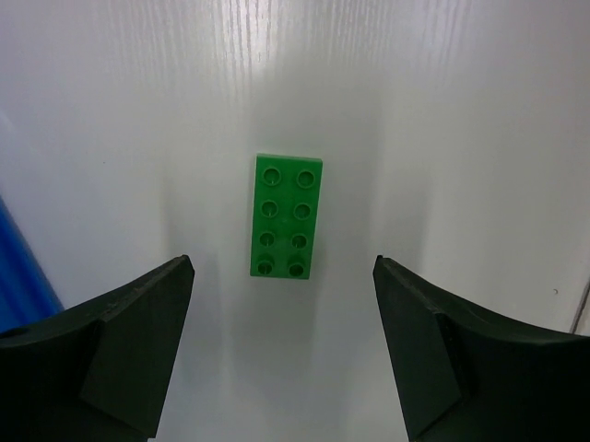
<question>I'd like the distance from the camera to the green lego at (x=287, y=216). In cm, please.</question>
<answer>17.6 cm</answer>
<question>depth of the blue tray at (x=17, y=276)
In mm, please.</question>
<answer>184 mm</answer>
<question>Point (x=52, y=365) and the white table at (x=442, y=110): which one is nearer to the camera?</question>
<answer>Point (x=52, y=365)</answer>
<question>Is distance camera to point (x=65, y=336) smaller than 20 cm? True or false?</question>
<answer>True</answer>
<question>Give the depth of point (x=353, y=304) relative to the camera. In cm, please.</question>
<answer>20.7 cm</answer>
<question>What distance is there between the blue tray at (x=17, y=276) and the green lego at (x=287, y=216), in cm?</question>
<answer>14.3 cm</answer>
